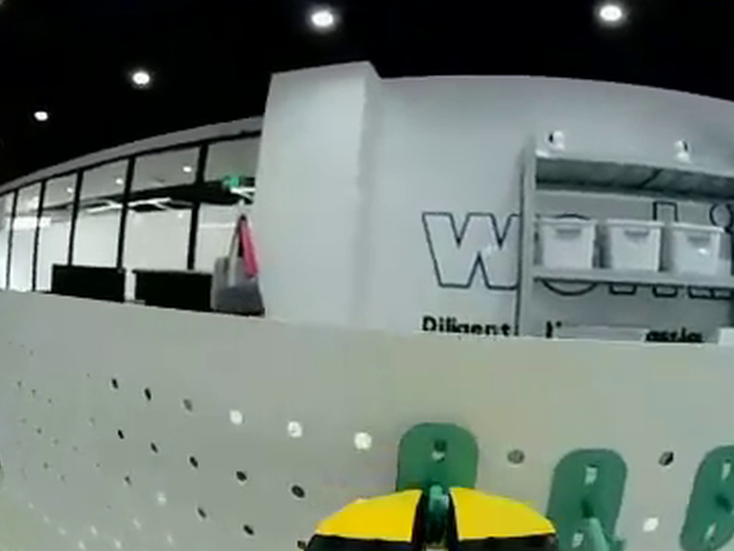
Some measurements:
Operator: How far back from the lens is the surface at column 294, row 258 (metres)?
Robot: 2.498m, roughly.
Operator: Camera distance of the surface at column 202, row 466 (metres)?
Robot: Roughly 0.159m from the viewpoint.
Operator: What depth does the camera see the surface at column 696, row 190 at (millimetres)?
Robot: Close to 1910mm.
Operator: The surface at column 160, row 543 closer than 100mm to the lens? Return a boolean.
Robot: False
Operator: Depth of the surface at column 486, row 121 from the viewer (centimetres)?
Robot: It's roughly 248.9cm from the lens.
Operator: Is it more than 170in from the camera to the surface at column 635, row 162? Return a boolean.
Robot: False
